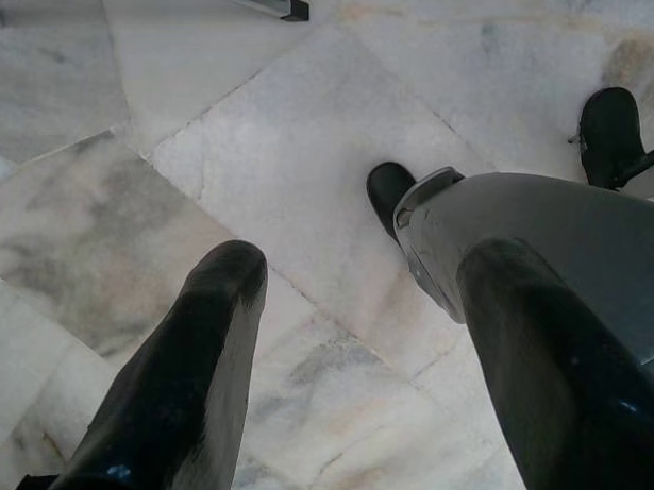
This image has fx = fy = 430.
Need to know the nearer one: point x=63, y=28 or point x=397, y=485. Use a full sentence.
Of point x=397, y=485 and point x=63, y=28, the one nearer the lens is point x=63, y=28.

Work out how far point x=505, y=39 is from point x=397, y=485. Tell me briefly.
The estimated distance from point x=397, y=485 to point x=505, y=39 is 68.5 cm.

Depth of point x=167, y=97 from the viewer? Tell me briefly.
In camera coordinates, point x=167, y=97 has a depth of 56.6 cm.

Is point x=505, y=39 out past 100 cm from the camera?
no

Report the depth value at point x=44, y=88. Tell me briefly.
The depth at point x=44, y=88 is 56.8 cm.

